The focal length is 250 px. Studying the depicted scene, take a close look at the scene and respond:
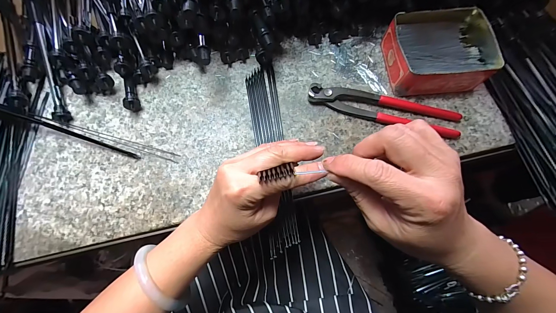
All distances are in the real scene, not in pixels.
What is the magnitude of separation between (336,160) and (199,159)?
0.637 feet

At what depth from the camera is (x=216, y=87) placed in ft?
1.131

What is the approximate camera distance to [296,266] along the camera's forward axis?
15.90 inches

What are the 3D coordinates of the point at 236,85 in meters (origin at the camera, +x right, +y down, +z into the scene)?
(-0.058, -0.100, 0.345)

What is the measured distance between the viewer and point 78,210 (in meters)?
0.293

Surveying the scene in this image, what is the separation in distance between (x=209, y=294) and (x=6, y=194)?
11.61 inches

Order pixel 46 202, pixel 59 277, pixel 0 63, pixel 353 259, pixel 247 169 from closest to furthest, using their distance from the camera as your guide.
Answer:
pixel 247 169 → pixel 46 202 → pixel 0 63 → pixel 59 277 → pixel 353 259

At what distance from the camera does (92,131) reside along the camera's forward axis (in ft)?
1.058

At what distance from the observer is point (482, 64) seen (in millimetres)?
325

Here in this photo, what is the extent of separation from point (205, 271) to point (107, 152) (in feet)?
0.773

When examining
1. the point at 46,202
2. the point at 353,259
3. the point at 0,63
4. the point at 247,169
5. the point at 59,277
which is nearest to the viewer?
the point at 247,169

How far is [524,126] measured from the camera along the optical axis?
1.026 ft

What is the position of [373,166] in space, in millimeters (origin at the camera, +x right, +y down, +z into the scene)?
(62, 7, 160)

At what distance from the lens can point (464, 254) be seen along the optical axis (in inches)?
7.18

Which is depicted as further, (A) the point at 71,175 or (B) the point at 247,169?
(A) the point at 71,175

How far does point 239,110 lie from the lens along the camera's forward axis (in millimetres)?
333

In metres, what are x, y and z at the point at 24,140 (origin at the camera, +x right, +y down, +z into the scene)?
(-0.328, -0.021, 0.319)

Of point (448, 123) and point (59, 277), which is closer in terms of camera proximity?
point (448, 123)

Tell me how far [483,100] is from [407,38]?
0.439ft

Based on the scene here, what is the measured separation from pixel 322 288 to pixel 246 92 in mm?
320

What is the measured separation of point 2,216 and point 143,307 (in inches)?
9.05

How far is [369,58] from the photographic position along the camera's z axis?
1.173ft

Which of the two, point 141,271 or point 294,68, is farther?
point 294,68
